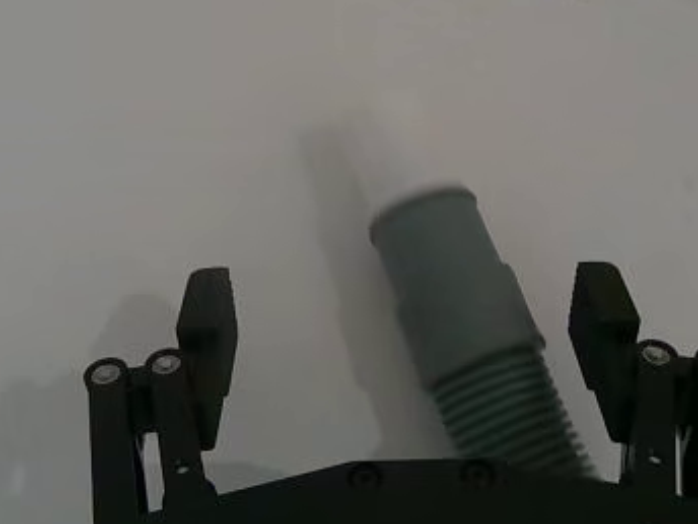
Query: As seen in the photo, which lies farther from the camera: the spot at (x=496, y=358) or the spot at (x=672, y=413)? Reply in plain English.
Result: Looks like the spot at (x=496, y=358).
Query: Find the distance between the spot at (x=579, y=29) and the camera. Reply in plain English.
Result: The spot at (x=579, y=29) sits about 8.8 in away.
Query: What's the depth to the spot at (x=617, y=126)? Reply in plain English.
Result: I'd say 8.3 in.
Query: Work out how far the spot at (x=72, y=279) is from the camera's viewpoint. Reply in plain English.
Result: 8.2 in or so.
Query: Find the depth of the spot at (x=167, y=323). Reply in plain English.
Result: Looks like 8.1 in.
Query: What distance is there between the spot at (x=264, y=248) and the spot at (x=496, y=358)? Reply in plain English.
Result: I'd say 3.0 in.
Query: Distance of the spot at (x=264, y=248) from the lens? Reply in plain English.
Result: 8.3 in.
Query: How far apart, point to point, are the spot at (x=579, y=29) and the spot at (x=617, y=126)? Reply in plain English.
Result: Just about 1.3 in.
